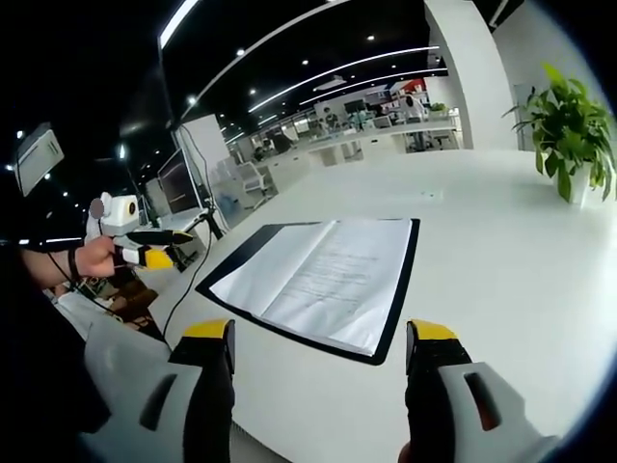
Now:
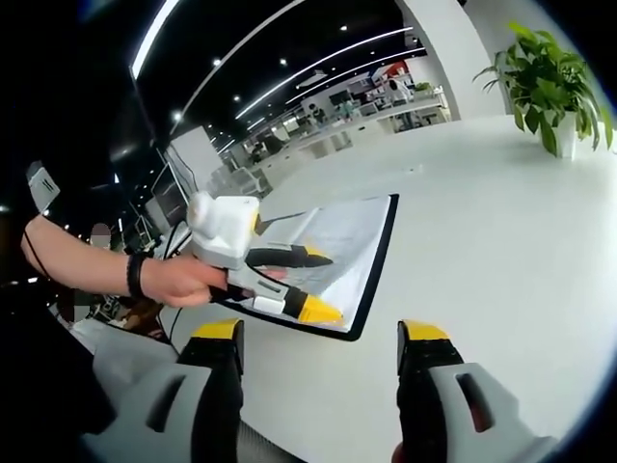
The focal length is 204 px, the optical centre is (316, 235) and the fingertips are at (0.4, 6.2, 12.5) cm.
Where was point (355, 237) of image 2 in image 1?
[377, 258]
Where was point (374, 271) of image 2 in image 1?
[397, 297]
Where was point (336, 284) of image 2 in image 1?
[357, 305]
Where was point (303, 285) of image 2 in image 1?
[322, 301]
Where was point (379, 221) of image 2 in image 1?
[401, 245]
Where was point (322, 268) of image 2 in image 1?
[343, 286]
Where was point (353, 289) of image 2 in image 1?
[376, 313]
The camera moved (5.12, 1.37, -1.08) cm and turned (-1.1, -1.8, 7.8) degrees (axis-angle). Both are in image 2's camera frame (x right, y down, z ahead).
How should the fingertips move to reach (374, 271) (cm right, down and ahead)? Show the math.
In image 1: (397, 297)
Lens distortion: too large to triangulate
Estimated depth: about 26.9 cm
Right of the camera: about 8.0 cm
Down from the camera: about 4.9 cm
From the fingertips = (right, down, depth) - fingertips = (8.0, 4.9, 26.9) - (0.4, 6.2, 12.5) = (7.6, -1.3, 14.4) cm
Between the fingers? no
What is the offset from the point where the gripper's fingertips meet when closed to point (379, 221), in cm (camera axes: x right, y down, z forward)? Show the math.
In image 1: (401, 245)
Lens distortion: too large to triangulate
Estimated depth: about 35.5 cm
Right of the camera: about 11.4 cm
Down from the camera: about -2.6 cm
From the fingertips = (right, down, depth) - fingertips = (11.4, -2.6, 35.5) - (0.4, 6.2, 12.5) = (11.0, -8.8, 23.0) cm
Between the fingers? no
